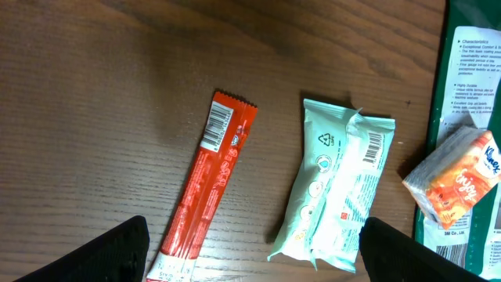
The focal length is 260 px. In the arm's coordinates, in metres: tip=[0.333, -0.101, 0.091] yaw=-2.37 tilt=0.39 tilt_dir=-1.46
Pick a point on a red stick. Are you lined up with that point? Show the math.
Red stick: at (208, 188)
Going straight down, the gripper lands at: (219, 169)
Offset right in the image ≈ -0.008 m
Offset up in the image ≈ -0.014 m
Image right, in the arm's axes = (cos(yaw), sin(yaw)) = (cos(-2.37), sin(-2.37)) = (-0.717, -0.697)
Image up, in the arm's axes = (-sin(yaw), cos(yaw)) = (0.697, -0.717)
Move = offset right × image right + offset up × image up = -0.008 × (-0.717, -0.697) + (-0.014) × (0.697, -0.717) = (-0.004, 0.016) m
Target = tip + move = (0.333, -0.101) + (-0.004, 0.016) = (0.329, -0.085) m
Distance to move = √((-0.004)² + 0.016²) = 0.016 m
Lined up (within 0.02 m)? 0.016 < 0.02, so yes
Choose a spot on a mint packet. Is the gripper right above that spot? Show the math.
Mint packet: at (337, 192)
Going straight down, the gripper lands at: (219, 169)
Offset right in the image ≈ 0.087 m
Offset up in the image ≈ -0.019 m
Image right, in the arm's axes = (cos(yaw), sin(yaw)) = (cos(-2.37), sin(-2.37)) = (-0.717, -0.697)
Image up, in the arm's axes = (-sin(yaw), cos(yaw)) = (0.697, -0.717)
Move = offset right × image right + offset up × image up = 0.087 × (-0.717, -0.697) + (-0.019) × (0.697, -0.717) = (-0.076, -0.047) m
Target = tip + move = (0.333, -0.101) + (-0.076, -0.047) = (0.257, -0.148) m
Distance to move = √((-0.076)² + (-0.047)²) = 0.089 m
Lined up (within 0.02 m)? 0.089 ≥ 0.02, so no
